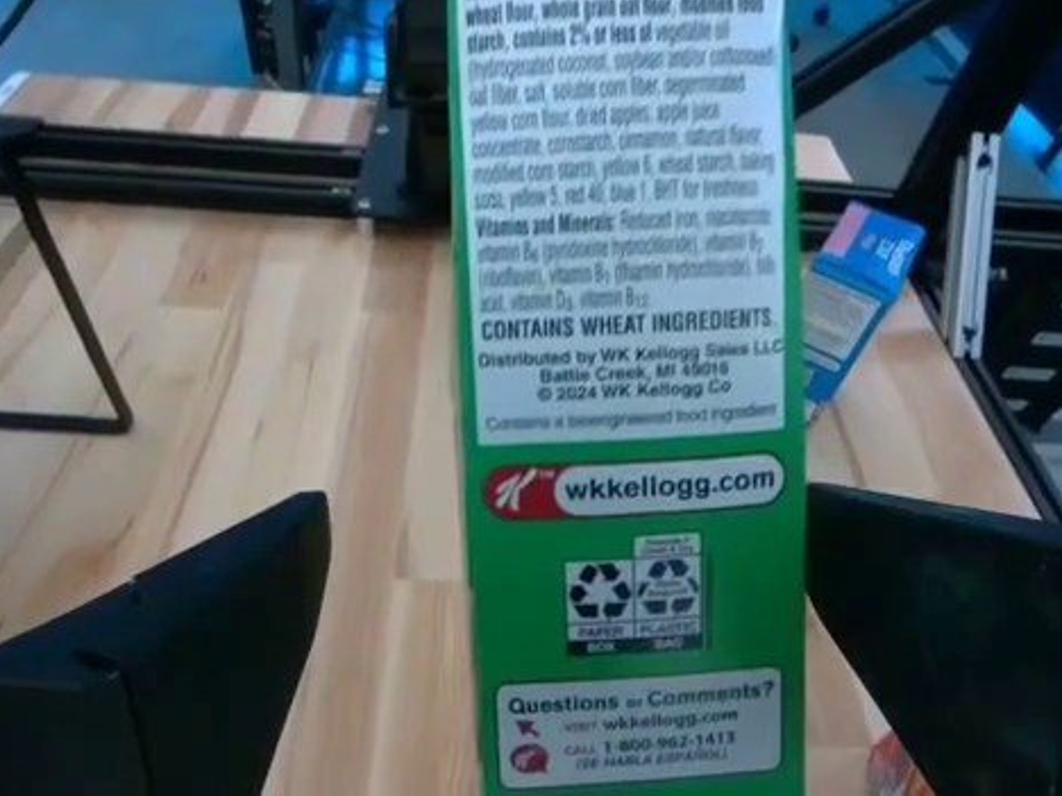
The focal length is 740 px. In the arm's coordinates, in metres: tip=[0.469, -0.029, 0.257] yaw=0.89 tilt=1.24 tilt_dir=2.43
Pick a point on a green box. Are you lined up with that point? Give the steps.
Green box: at (622, 82)
Spot straight below the gripper: (558, 525)
Gap right in the picture: about 0.002 m
Gap up in the picture: about 0.017 m
Picture right, in the arm's axes = (cos(yaw), sin(yaw)) = (cos(0.89), sin(0.89)) = (0.629, 0.777)
Picture up, in the arm's axes = (-sin(yaw), cos(yaw)) = (-0.777, 0.629)
Move = gap right * picture right + gap up * picture up = 0.002 * (0.629, 0.777) + 0.017 * (-0.777, 0.629) = (-0.012, 0.012) m
New position = tip + move = (0.469, -0.029) + (-0.012, 0.012) = (0.457, -0.017) m
Distance to move = sqrt((-0.012)^2 + 0.012^2) = 0.017 m
Lined up (within 0.02 m)? 0.017 < 0.02, so yes
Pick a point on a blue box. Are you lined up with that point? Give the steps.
Blue box: at (870, 250)
Spot straight below the gripper: (558, 525)
Gap right in the picture: about 0.191 m
Gap up in the picture: about 0.266 m
Picture right, in the arm's axes = (cos(yaw), sin(yaw)) = (cos(0.89), sin(0.89)) = (0.629, 0.777)
Picture up, in the arm's axes = (-sin(yaw), cos(yaw)) = (-0.777, 0.629)
Move = gap right * picture right + gap up * picture up = 0.191 * (0.629, 0.777) + 0.266 * (-0.777, 0.629) = (-0.087, 0.316) m
New position = tip + move = (0.469, -0.029) + (-0.087, 0.316) = (0.382, 0.287) m
Distance to move = sqrt((-0.087)^2 + 0.316^2) = 0.328 m
Lined up (within 0.02 m)? 0.328 >= 0.02, so no
